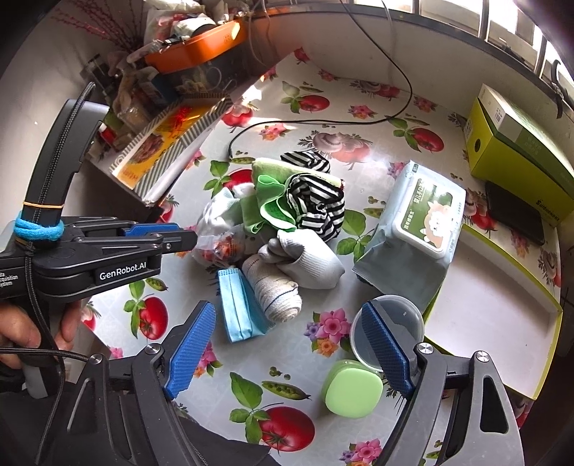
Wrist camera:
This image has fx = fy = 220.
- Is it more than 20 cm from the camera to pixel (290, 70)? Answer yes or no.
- yes
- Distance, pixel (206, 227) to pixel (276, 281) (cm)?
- around 11.0 cm
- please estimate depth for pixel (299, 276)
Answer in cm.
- around 22.5 cm
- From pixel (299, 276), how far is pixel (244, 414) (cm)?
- around 18.8 cm
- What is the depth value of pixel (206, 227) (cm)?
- around 25.8 cm
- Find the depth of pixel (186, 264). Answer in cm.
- around 30.4 cm
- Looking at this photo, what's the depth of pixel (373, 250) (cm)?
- around 21.5 cm
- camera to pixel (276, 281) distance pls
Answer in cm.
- around 22.4 cm
